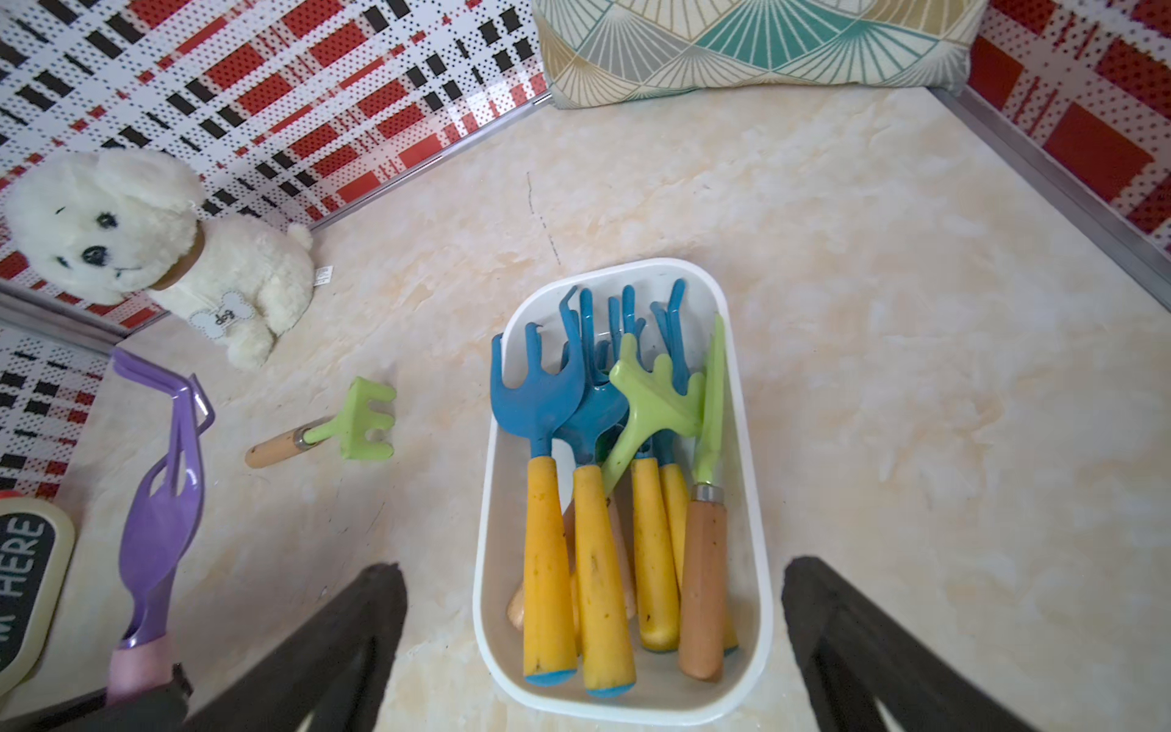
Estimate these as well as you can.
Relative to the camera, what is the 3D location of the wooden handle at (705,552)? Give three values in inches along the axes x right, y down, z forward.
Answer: (2.5, 3.8, 8.8)
